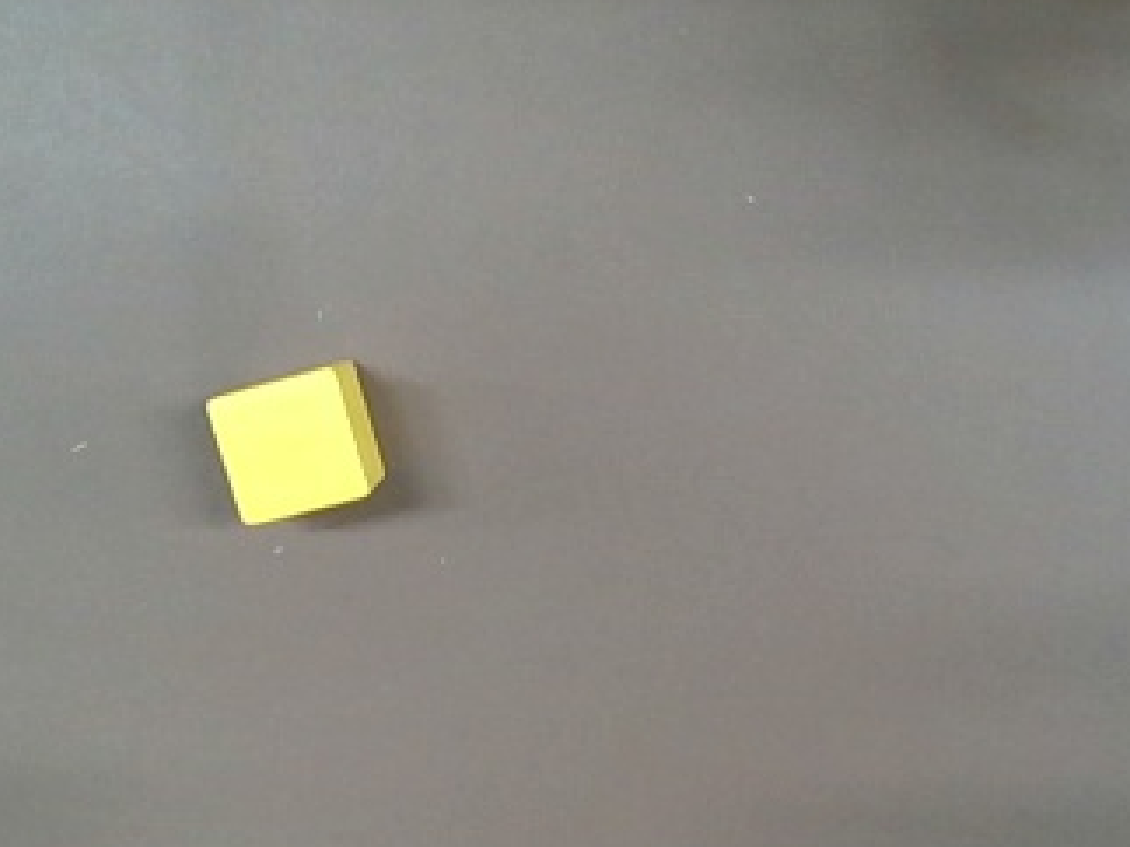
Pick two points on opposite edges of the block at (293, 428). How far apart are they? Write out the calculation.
True span ≈ 4.9 cm
Endpoints: (280, 380), (316, 512)
Apparent span = √((316 − 280)² + (512 − 380)²) = 137 px
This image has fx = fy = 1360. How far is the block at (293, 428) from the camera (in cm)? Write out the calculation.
Distance = focal length × true span / apparent span = 1360 × 4.9 / 137 = 48.6 cm
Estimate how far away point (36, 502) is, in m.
0.552
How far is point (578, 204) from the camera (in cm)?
52.1
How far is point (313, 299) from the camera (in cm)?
53.2
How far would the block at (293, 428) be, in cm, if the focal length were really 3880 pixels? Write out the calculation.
Distance = focal length × true span / apparent span = 3880 × 4.9 / 137 = 138.8 cm
